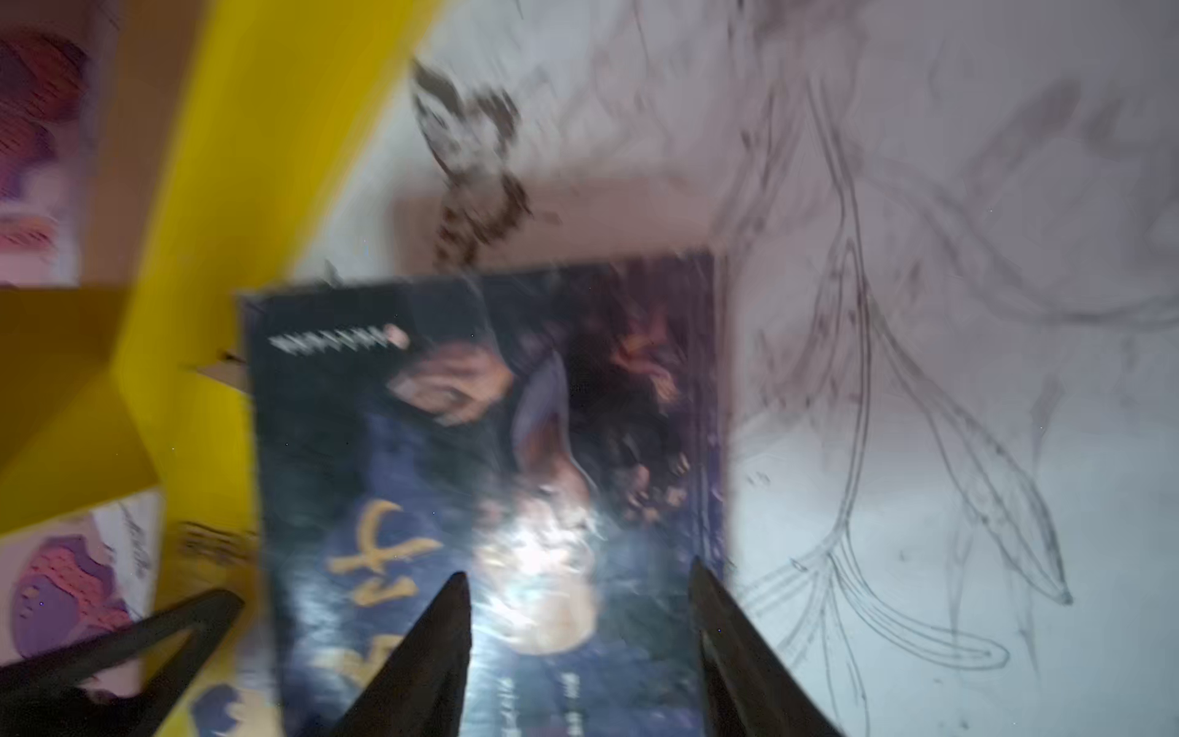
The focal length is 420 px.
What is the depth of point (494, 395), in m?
0.13
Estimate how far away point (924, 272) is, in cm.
10.2
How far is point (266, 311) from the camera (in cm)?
13.0
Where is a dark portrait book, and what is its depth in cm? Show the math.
Pixel: (485, 421)
Endpoints: (264, 532), (719, 492)
Size in pixels = sqrt((719 - 264)**2 + (532 - 492)**2) = 457 px
Physical size ~ 14.7 cm
Distance from the camera = focal length * physical size / size in pixels = 420 * 14.7 / 457 = 13.5 cm
